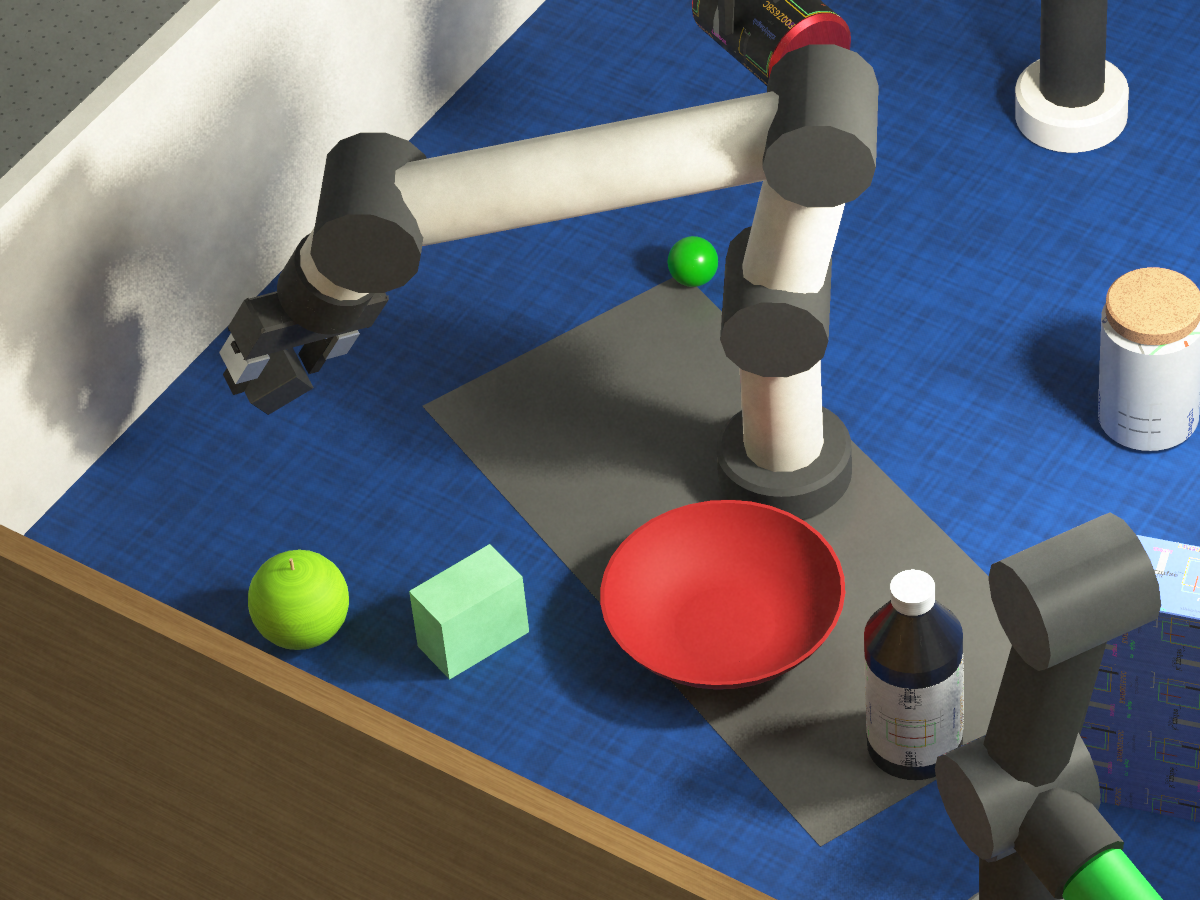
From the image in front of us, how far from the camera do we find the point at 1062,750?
235.6 cm

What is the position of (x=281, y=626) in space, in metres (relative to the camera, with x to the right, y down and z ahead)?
(-0.229, 0.127, 2.853)

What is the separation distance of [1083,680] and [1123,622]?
51mm

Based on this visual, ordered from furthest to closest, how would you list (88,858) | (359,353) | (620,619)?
(359,353) → (620,619) → (88,858)

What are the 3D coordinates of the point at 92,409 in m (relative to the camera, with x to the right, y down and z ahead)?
(-0.385, -0.031, 3.009)

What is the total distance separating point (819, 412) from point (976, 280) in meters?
0.257

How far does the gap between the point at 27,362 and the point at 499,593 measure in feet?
1.287

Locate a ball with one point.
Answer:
(692,261)

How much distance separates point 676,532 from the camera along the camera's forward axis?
2.910 metres

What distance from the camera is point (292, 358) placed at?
2.934 metres

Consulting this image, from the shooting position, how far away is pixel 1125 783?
8.944 ft

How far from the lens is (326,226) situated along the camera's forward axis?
271.7 centimetres

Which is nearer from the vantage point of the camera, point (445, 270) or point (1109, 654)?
point (1109, 654)

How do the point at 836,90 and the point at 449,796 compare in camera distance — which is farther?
the point at 836,90

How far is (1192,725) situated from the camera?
2.659 meters

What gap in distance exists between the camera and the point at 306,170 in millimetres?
3146

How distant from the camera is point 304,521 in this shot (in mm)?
2982

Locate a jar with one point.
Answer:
(1150, 359)

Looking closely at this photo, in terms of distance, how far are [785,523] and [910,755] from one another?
22.9cm
